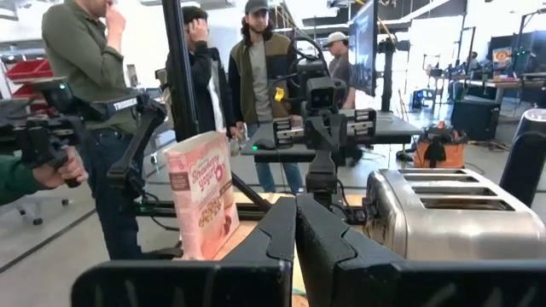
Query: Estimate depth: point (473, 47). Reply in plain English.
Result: The camera is 4.61 metres from point (473, 47).
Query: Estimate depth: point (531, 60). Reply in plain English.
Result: The camera is 4.02 metres from point (531, 60).
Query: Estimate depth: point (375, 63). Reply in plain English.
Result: The camera is 1.05 metres from point (375, 63).
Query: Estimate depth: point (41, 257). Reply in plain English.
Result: The camera is 2.10 metres from point (41, 257).
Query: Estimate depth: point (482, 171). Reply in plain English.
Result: The camera is 3.08 metres from point (482, 171).
